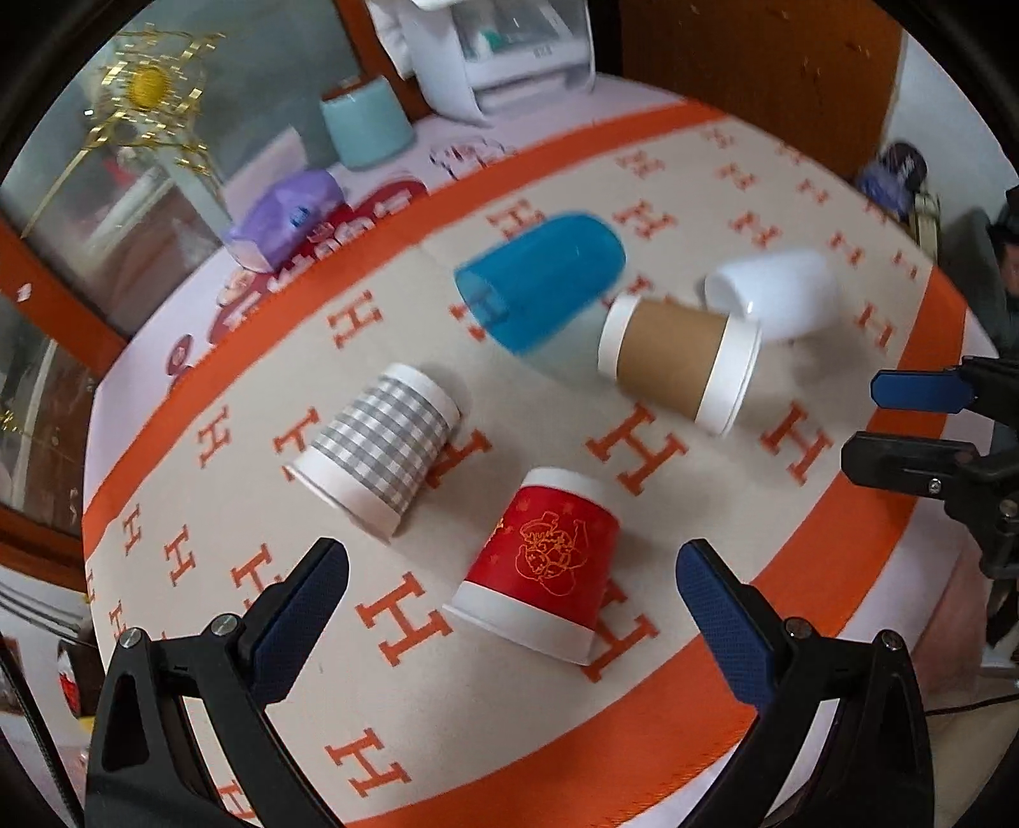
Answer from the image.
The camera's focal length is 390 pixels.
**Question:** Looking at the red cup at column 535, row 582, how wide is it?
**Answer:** 5.5 centimetres

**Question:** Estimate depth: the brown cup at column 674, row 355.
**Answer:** 18.5 centimetres

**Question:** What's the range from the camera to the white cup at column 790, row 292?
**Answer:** 19.5 centimetres

